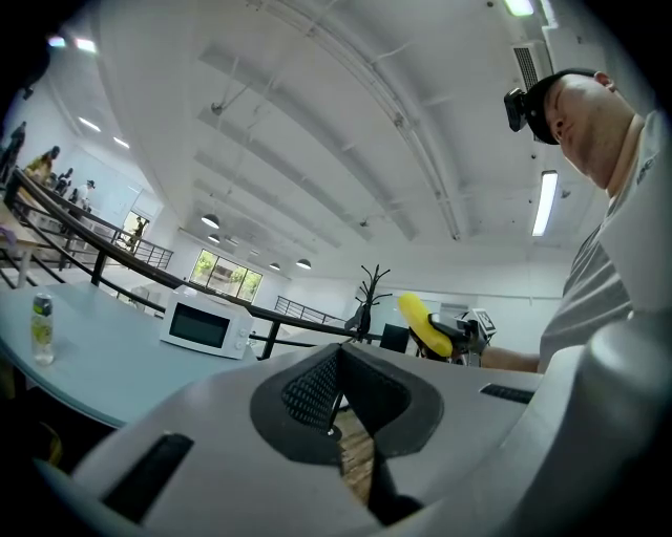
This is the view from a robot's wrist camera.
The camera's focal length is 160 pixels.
How far does the corn cob seen at (423, 323) lie from the point of view of this shot? Reply in plain English.
The camera is separated from the corn cob seen at (423, 323) by 0.27 metres.
Tell me how far into the scene the spot at (457, 242) sits, measured from the camera. Reply in plain English.
The photo places the spot at (457, 242) at a depth of 3.36 metres.
From the camera's viewpoint, is the spot at (245, 143) closer in than the spot at (410, 224)? True or false?
true
i need the depth for the spot at (264, 241)
Reply in plain English.
Along the camera's viewing axis, the spot at (264, 241) is 6.95 metres out.
What's the distance to the spot at (290, 183) from the camera position? Reply in plain English.
The camera sees the spot at (290, 183) at a depth of 3.64 metres.
How far is the spot at (345, 234) from me, looking through this camera? Reply in plain English.
The range from the camera to the spot at (345, 234) is 5.42 metres.
